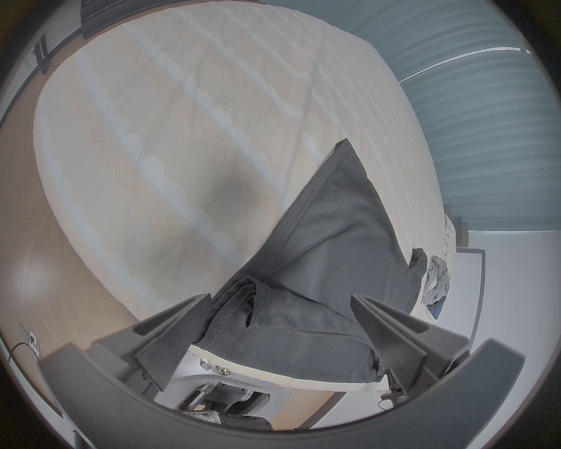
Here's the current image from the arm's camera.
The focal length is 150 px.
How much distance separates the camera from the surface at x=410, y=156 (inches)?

Its depth is about 15.3 inches.

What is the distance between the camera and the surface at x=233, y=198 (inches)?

About 5.0 inches from the camera.

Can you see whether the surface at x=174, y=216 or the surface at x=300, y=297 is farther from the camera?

I'd go with the surface at x=300, y=297.

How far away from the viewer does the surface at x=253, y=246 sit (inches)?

Its depth is about 5.4 inches.

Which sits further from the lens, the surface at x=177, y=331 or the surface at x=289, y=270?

The surface at x=289, y=270, by depth.

